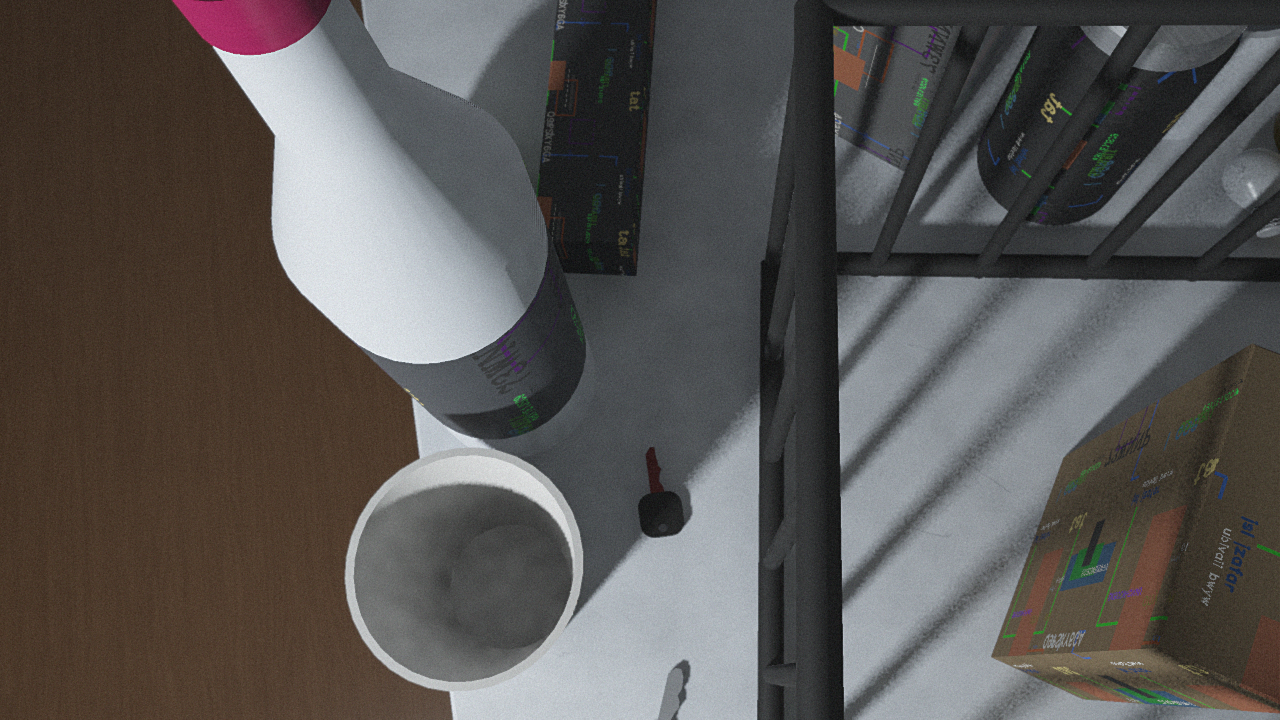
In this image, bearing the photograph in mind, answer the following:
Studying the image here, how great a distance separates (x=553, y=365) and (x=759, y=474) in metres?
0.12

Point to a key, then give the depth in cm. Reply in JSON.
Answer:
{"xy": [659, 504], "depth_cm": 45.3}

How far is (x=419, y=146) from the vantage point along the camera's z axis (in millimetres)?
255

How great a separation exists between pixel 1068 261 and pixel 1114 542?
0.550ft

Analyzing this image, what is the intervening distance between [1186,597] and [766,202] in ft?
0.90

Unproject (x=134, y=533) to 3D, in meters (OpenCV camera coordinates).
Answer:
(-0.560, 0.192, 1.141)

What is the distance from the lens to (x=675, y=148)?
1.663 ft

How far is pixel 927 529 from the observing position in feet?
1.46

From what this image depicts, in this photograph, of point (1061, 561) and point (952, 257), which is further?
point (952, 257)

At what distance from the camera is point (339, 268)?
0.27 meters

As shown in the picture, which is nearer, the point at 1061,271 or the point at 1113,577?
the point at 1113,577

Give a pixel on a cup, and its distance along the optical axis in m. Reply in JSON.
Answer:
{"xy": [464, 569], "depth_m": 0.449}

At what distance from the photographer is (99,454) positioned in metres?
1.17

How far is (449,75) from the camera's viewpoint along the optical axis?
527mm

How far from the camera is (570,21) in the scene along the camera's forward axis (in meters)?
0.49

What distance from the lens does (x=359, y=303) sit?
11.13 inches

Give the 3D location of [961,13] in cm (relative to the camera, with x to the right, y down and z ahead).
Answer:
(9.0, -9.7, 28.7)

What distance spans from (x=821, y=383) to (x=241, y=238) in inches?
44.22
